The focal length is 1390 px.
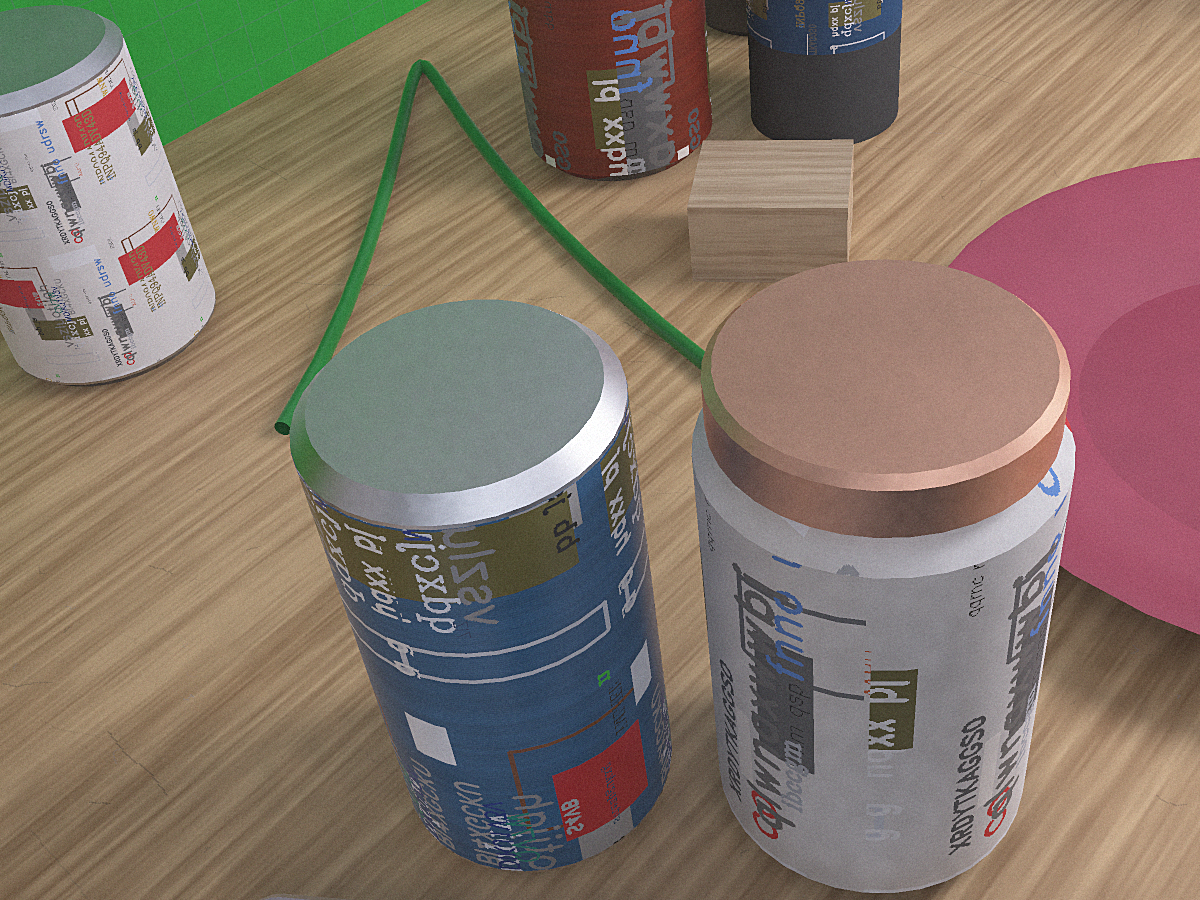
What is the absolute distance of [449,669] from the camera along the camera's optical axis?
27.2 centimetres

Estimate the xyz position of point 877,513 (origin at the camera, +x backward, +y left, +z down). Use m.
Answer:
(-0.231, -0.046, 0.011)

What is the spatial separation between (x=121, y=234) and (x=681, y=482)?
0.20 metres

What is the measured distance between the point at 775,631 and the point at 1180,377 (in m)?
0.23

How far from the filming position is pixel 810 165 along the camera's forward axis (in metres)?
0.48

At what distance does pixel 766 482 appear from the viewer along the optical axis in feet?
0.78

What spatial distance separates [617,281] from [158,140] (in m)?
0.16

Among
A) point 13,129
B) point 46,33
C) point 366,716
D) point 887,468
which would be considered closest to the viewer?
point 887,468

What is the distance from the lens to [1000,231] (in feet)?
1.51

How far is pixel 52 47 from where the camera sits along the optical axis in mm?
436

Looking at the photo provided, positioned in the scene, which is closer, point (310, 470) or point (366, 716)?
point (310, 470)

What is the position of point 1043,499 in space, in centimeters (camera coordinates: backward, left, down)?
(-24.4, -7.8, 0.9)

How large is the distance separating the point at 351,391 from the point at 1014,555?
0.417ft

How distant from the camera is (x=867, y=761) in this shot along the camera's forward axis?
10.75 inches

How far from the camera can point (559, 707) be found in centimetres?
28.4

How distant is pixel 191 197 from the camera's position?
0.58m

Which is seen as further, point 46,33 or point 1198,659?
point 46,33

